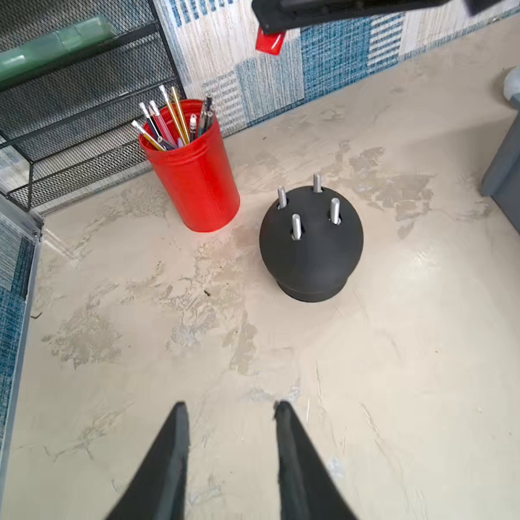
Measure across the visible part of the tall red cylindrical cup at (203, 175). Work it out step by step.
Physical size: about 9.7 cm
Edges: (164, 186), (230, 168)
Size in the image = sqrt((230 - 164)^2 + (186 - 168)^2) = 68 px
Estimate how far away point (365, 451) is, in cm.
27.6
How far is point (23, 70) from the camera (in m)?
0.331
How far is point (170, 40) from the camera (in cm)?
48.3
